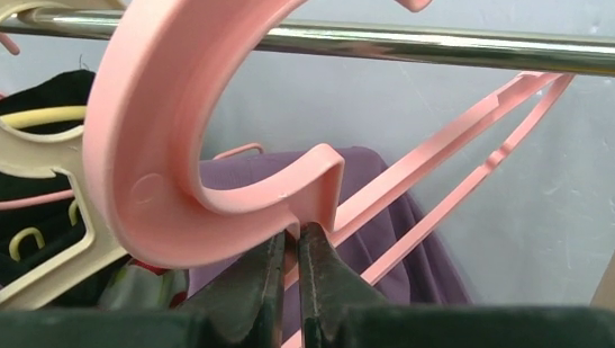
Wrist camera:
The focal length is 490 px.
The camera sees the spot at <358, 128> at a depth of 38.6 centimetres.
As for the spot at <127, 117> and the spot at <431, 47>, the farther away is the spot at <431, 47>.
The z-distance from the camera to the spot at <426, 114> is 36.2 centimetres.
The camera is separated from the spot at <69, 143> by 19.3 centimetres.
Between the spot at <298, 69> and the spot at <222, 347>, the one that comes first in depth is the spot at <222, 347>.
